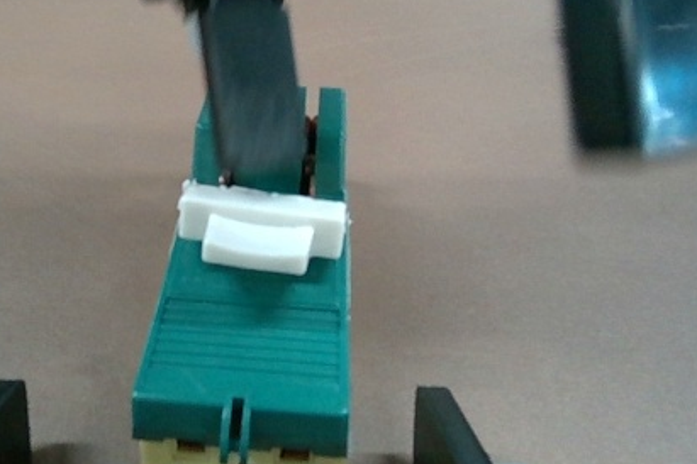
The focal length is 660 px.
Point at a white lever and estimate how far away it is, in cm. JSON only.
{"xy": [260, 227], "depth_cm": 15.3}
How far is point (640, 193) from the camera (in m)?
0.231
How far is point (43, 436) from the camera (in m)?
0.150
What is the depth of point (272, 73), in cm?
15.8
